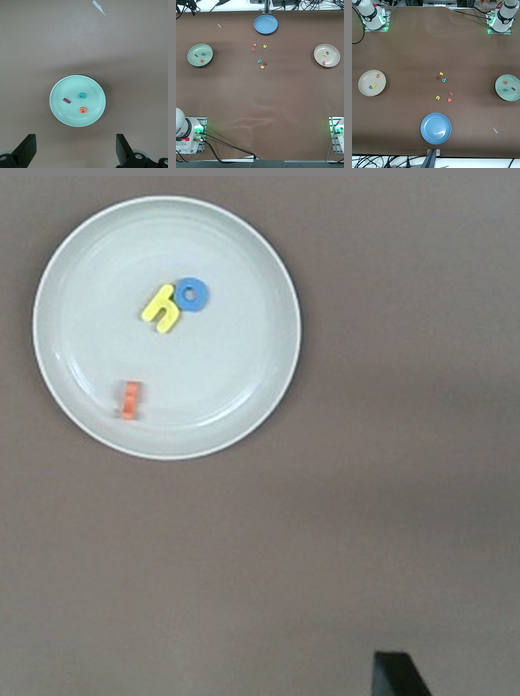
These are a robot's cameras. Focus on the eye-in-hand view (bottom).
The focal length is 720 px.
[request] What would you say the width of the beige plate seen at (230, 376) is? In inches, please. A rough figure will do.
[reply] 8
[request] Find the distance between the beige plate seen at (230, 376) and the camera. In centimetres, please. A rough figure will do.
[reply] 56
